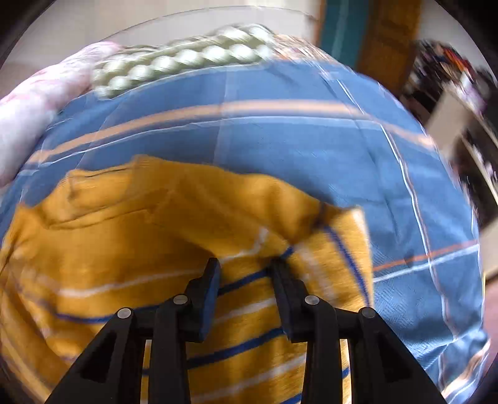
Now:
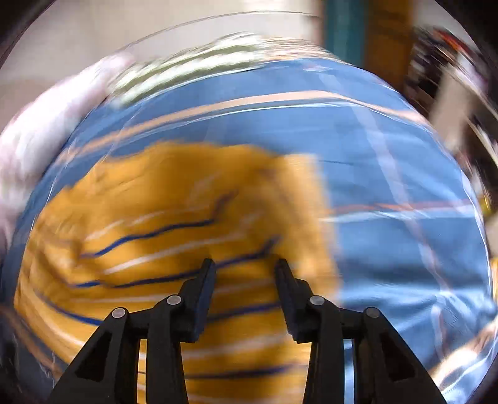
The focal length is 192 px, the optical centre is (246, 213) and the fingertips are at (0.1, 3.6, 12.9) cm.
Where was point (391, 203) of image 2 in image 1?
[418, 254]
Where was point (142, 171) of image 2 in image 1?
[126, 193]
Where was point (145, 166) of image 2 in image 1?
[130, 186]
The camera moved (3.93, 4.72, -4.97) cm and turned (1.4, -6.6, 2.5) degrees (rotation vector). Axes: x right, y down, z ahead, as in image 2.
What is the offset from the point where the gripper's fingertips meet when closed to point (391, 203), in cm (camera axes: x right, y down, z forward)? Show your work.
Same point in image 1: (418, 254)
Lens distortion: too large to triangulate
Depth by eye: about 16.4 cm
Right of the camera: about 15.7 cm
Down from the camera: about -1.0 cm
From the fingertips = (right, down, depth) - fingertips = (15.7, -1.0, 16.4) - (0.1, 3.6, 12.9) = (15.6, -4.6, 3.5) cm
Between the fingers? no
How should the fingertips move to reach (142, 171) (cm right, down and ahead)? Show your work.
Same point in image 1: (126, 193)
Lens distortion: too large to triangulate
Depth by eye: about 22.7 cm
Right of the camera: about -14.1 cm
Down from the camera: about -5.6 cm
From the fingertips = (right, down, depth) - fingertips = (-14.1, -5.6, 22.7) - (0.1, 3.6, 12.9) = (-14.2, -9.2, 9.8) cm
Between the fingers? no
